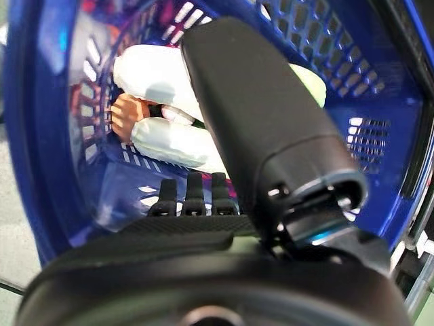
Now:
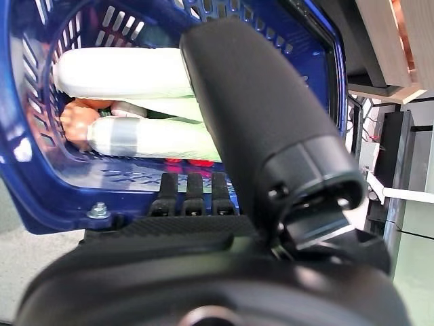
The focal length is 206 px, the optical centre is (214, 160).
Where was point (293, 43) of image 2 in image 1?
[388, 82]
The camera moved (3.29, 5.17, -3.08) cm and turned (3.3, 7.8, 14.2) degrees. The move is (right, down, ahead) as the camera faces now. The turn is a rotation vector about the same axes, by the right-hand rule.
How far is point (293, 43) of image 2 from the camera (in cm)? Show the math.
Same point in image 1: (388, 82)
Lens distortion: small
Corrected for the turn = (388, 82) rotated by (-3.3, -7.8, -14.2) degrees = (322, 69)
Shift in x = 322 - 293 = 29 px
Pixels from centre = 322 - 214 = 108 px
Depth = (focal length * move right - pixels from centre * move ahead) / shift = (206 * 3.29 - 108 * (-3.08)) / 29 = (677.74 - (-332.64)) / 29 = 1010.38 / 29 = 34.8 cm
